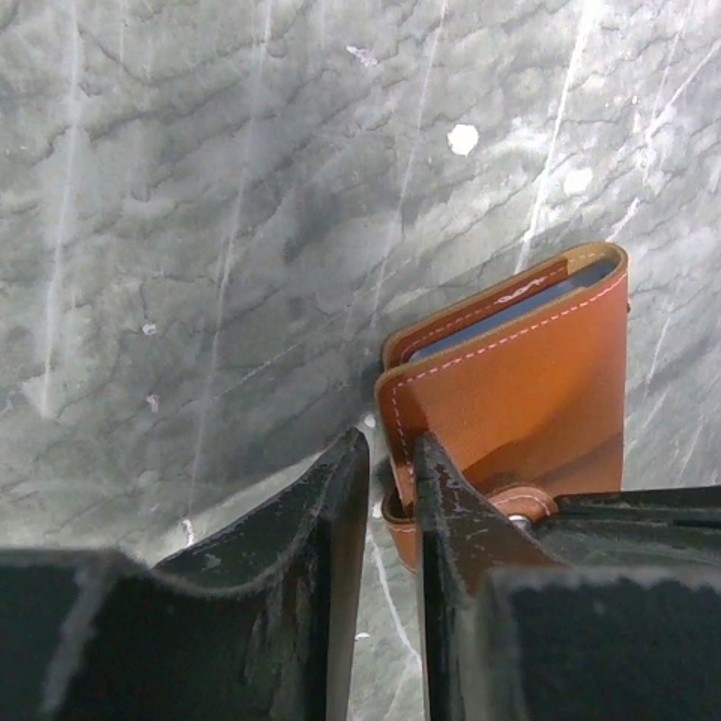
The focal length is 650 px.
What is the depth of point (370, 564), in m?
0.180
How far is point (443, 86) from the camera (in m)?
0.132
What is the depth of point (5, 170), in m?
0.096
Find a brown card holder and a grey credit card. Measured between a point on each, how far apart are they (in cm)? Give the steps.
Brown card holder: at (512, 386), depth ≈ 15.7 cm
Grey credit card: at (592, 274), depth ≈ 16.3 cm
Offset in the image plane ≈ 3.5 cm
Depth offset = 16.3 - 15.7 = 0.6 cm
Total distance = √(offset in the image plane² + depth offset²) = √(3.5² + 0.6²) = 3.6 cm
